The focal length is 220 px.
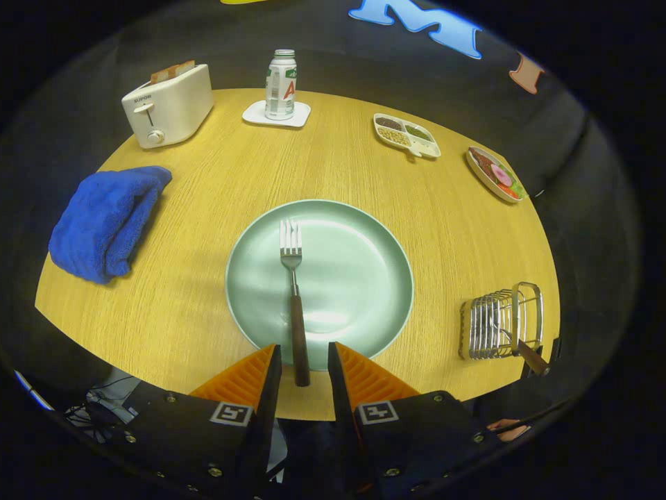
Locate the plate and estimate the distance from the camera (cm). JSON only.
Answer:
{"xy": [372, 278], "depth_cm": 26.0}

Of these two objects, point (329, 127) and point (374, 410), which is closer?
point (374, 410)

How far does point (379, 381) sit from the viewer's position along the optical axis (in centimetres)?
9.5

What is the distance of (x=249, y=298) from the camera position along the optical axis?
213mm

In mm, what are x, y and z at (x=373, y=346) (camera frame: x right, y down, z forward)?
(45, 116, 213)

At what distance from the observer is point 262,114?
0.356 meters

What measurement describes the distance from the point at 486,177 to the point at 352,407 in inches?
23.19

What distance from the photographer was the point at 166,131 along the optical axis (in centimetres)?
24.2

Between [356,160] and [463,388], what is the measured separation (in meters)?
0.457

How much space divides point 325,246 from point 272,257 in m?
0.064

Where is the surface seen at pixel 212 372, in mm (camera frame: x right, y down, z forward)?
(-121, 147, 173)

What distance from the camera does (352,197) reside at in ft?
1.058

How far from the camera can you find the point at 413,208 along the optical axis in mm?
343

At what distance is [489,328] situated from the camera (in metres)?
0.223

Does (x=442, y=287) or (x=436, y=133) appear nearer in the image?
(x=442, y=287)

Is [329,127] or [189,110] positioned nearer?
[189,110]

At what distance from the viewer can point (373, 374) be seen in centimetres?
10.3

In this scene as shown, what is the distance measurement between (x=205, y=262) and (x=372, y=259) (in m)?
0.197
